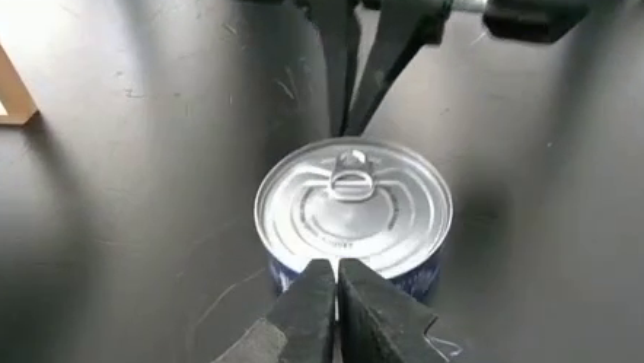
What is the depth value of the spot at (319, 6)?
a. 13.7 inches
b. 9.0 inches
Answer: b
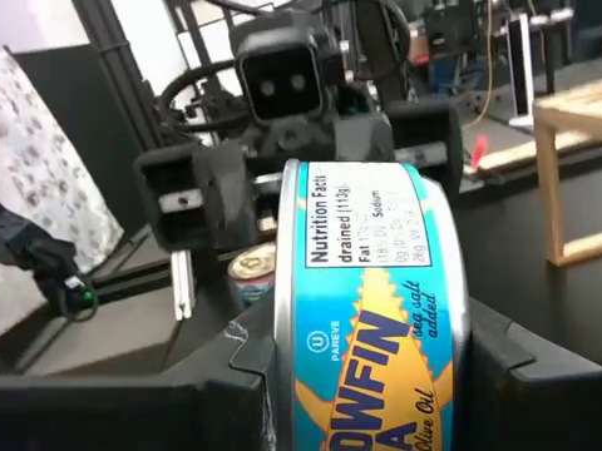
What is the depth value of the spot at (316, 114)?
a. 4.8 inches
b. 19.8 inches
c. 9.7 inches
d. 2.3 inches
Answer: c
